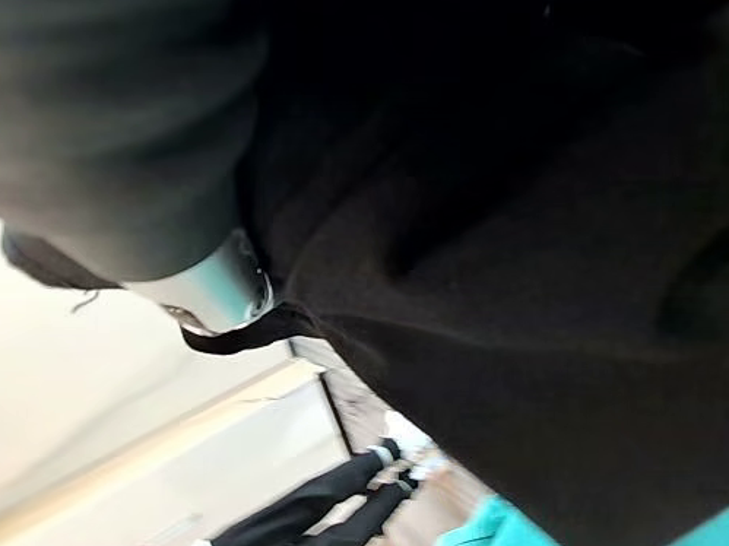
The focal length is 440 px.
Do you think the spot at pixel <658, 393> or the spot at pixel <377, 387> is closer to the camera?
the spot at pixel <658, 393>
Work out how far the spot at pixel <623, 361> is from the camera's viewpoint. Answer in inches. Roughly is fine.
about 3 in
depth of the spot at pixel <716, 444>
Answer in inches. Roughly is fine.
about 3 in
Does the spot at pixel <158, 213> sit beyond the 4.4 in mark from the camera? Return a boolean.
false
The spot at pixel <509, 391> is less than 6 in from camera, true? Return a boolean.
true
If I drew a straight line from the spot at pixel <133, 174> to the spot at pixel <509, 391>, how long would it be? Answer in inches. Roughly is fine.
about 3 in
How far is it from the spot at pixel <716, 444> over to the spot at pixel <377, 387>? Answer in inches. Roughly is fine.
about 2 in
